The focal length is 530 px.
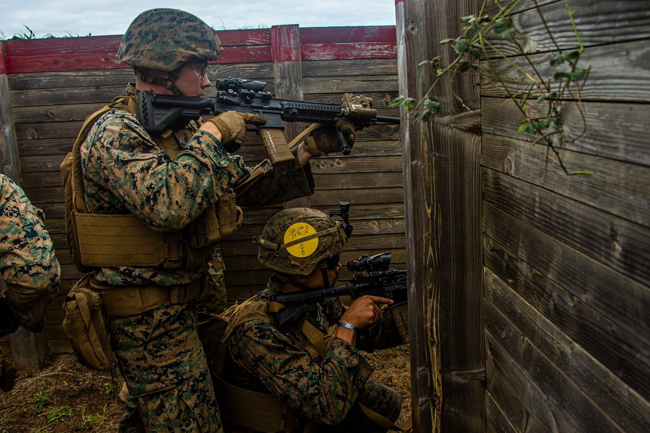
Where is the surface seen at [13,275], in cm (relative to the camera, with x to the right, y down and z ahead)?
(-155, 30, 267)

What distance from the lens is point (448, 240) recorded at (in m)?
1.73

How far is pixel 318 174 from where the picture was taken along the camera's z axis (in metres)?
4.59

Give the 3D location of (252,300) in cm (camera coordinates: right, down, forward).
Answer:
(-41, 48, 305)

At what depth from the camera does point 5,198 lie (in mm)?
2719

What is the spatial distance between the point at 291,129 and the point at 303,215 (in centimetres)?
172

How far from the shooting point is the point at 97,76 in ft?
14.7

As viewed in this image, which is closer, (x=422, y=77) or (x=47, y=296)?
(x=422, y=77)

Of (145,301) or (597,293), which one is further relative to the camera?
(145,301)

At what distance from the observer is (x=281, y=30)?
4.44m

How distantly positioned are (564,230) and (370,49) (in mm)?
3600

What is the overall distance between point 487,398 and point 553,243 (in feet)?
2.44

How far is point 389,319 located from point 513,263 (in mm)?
1749

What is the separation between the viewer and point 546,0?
1174mm

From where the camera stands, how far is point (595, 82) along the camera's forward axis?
104 cm

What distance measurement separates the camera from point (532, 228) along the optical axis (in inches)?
53.6

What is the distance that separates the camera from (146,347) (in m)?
2.61

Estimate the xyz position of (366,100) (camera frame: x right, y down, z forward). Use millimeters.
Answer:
(282, -783, 3590)

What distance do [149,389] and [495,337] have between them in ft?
5.63

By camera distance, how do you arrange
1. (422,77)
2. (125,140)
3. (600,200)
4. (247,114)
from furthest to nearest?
(247,114) > (125,140) > (422,77) > (600,200)

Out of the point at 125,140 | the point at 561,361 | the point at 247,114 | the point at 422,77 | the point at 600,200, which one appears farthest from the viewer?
the point at 247,114

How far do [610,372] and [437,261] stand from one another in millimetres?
744

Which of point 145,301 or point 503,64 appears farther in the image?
point 145,301
